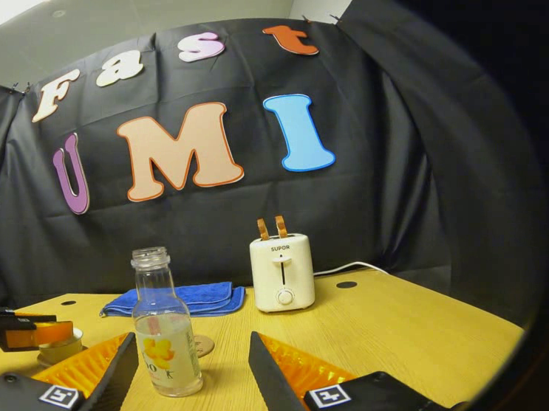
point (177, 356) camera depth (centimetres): 15
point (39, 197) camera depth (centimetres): 58
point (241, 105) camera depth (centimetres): 68
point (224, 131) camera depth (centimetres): 66
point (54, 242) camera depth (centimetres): 57
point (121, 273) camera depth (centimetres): 60
